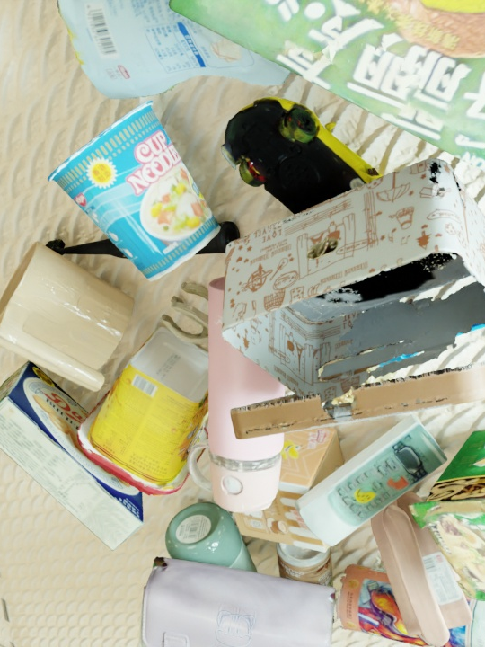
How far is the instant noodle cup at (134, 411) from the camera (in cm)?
79.3
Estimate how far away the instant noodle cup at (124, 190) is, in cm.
62.6
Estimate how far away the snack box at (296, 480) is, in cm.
79.8
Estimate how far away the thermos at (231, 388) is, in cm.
70.1
